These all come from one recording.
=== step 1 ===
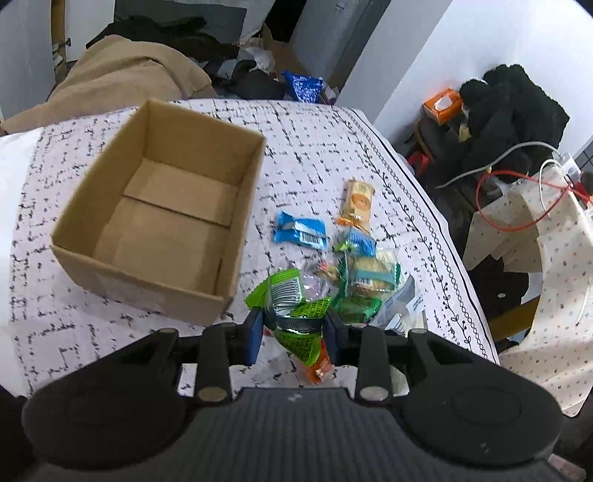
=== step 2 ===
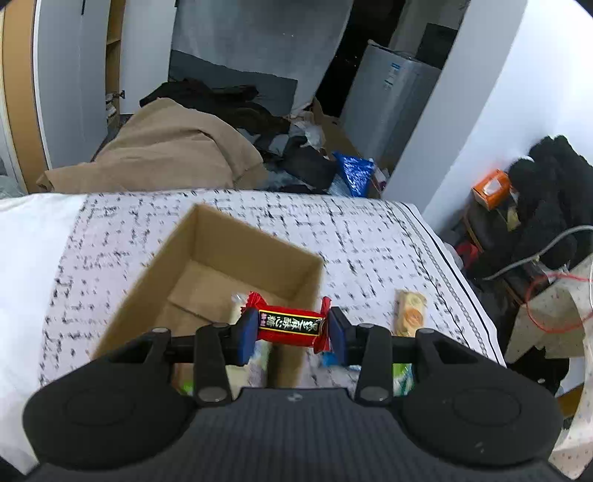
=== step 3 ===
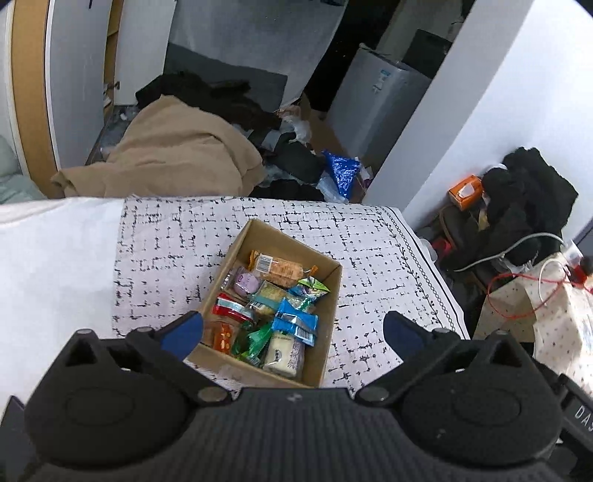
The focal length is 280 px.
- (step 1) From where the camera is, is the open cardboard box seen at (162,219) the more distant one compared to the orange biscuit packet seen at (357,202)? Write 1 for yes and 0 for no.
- 0
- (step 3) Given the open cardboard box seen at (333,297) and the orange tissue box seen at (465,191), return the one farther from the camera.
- My answer is the orange tissue box.
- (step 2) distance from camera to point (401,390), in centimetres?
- Close to 27.4 centimetres.
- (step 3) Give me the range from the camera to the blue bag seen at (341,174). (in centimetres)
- It's about 120.9 centimetres away.
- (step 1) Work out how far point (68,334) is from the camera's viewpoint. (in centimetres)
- 18.7 centimetres or so.
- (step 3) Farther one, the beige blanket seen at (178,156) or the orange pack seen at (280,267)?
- The beige blanket, it's more distant.
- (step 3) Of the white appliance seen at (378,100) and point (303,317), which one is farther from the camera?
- My answer is the white appliance seen at (378,100).
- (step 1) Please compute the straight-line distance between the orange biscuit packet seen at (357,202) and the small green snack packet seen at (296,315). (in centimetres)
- Best guess: 27.3 centimetres.
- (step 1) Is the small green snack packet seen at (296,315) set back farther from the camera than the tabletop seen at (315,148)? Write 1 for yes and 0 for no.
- 0
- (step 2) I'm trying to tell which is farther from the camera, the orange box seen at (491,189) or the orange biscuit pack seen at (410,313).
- It would be the orange box.
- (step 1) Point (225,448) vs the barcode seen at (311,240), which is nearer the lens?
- Going with point (225,448).
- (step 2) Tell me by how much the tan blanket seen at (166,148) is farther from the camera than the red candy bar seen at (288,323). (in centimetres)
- Around 42.4 centimetres deeper.
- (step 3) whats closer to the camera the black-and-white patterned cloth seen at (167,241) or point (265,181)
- It looks like the black-and-white patterned cloth seen at (167,241) is nearer.
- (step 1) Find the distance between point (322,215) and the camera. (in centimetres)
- 36.4 centimetres.
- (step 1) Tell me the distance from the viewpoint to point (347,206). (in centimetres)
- Roughly 36.9 centimetres from the viewpoint.
